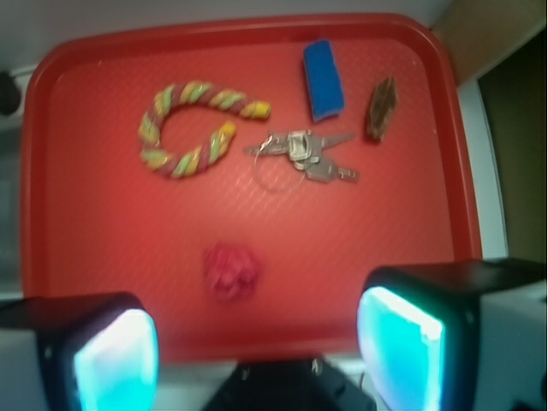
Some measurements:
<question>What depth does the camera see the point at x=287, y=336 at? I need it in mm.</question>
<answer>Roughly 243 millimeters</answer>
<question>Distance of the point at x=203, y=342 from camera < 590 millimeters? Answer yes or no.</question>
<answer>Yes</answer>
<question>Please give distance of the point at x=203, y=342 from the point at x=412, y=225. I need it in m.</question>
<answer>Roughly 0.214 meters</answer>
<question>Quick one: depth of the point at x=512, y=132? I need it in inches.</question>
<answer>Roughly 9.5 inches</answer>
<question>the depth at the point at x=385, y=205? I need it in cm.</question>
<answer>Roughly 25.5 centimeters</answer>
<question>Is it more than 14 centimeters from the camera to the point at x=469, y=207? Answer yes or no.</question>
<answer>Yes</answer>
